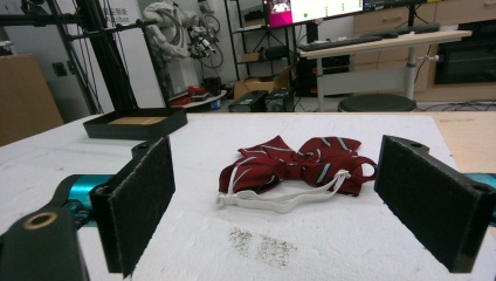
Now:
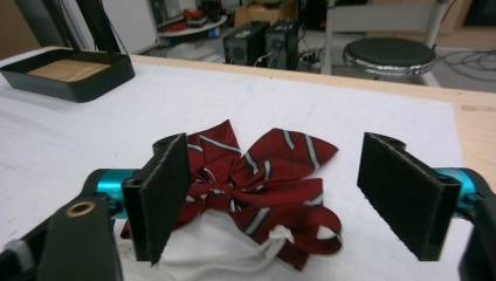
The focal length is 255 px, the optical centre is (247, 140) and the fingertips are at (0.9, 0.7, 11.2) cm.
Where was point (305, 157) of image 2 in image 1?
[340, 148]
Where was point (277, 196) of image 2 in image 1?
[332, 159]
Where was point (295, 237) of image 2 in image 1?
[351, 173]
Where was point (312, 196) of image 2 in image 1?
[355, 155]
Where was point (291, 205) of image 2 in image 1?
[344, 159]
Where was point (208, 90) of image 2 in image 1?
[252, 124]
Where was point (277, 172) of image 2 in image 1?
[326, 153]
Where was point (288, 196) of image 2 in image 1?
[339, 158]
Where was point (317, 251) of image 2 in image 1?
[366, 180]
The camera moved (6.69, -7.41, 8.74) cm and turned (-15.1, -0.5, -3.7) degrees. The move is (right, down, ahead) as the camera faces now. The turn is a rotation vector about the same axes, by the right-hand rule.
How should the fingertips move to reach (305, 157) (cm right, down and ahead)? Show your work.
Match in image 1: (340, 148)
Lens distortion: small
Corrected for the turn = (340, 148) rotated by (15.1, 0.5, 3.7) degrees = (346, 86)
Parallax in y = 86 - 157 = -71 px
Pixels from centre = 86 - 140 = -54 px
Depth = (focal length * move down - pixels from centre * move ahead) / parallax = (255 * (-7.41) - (-54) * 8.74) / (-71) = (-1889.55 - (-471.96)) / (-71) = -1417.59 / (-71) = 20.0 cm
Right of the camera = (x - centre x) * depth / focal length = (305 - 247) * 20.0 / 255 = 4.5 cm
Down from the camera = (y - centre y) * depth / focal length = (157 - 140) * 20.0 / 255 = 1.3 cm
From the fingertips = (right, down, depth) - fingertips = (4.5, 1.3, 20.0) - (0.9, 0.7, 11.2) = (3.6, 0.6, 8.8) cm
Between the fingers? no
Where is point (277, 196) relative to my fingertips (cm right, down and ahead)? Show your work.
Match in image 1: (332, 159)
Lens distortion: small
Corrected for the turn = (332, 159) rotated by (15.1, 0.5, 3.7) degrees = (336, 97)
Parallax in y = 97 - 196 = -99 px
Pixels from centre = 97 - 140 = -43 px
Depth = (focal length * move down - pixels from centre * move ahead) / parallax = (255 * (-7.41) - (-43) * 8.74) / (-99) = (-1889.55 - (-375.82)) / (-99) = -1513.73 / (-99) = 15.3 cm
Right of the camera = (x - centre x) * depth / focal length = (277 - 247) * 15.3 / 255 = 1.8 cm
Down from the camera = (y - centre y) * depth / focal length = (196 - 140) * 15.3 / 255 = 3.4 cm
From the fingertips = (right, down, depth) - fingertips = (1.8, 3.4, 15.3) - (0.9, 0.7, 11.2) = (0.9, 2.7, 4.1) cm
Between the fingers? no
